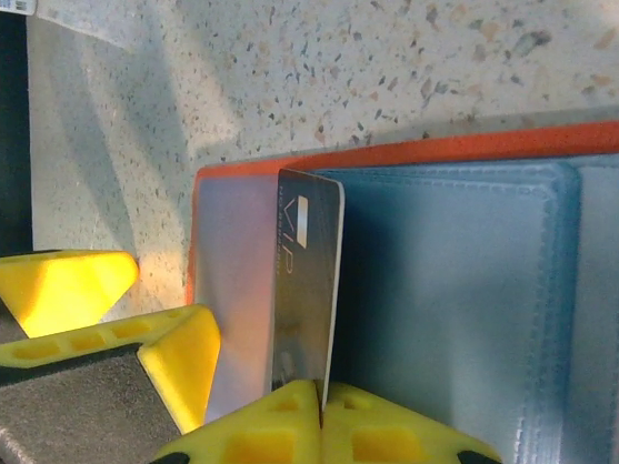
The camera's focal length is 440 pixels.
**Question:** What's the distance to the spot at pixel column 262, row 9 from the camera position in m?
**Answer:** 0.133 metres

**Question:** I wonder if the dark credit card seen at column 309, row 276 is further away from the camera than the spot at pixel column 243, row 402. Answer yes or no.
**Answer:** no

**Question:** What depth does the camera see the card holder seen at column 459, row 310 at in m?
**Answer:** 0.075 metres

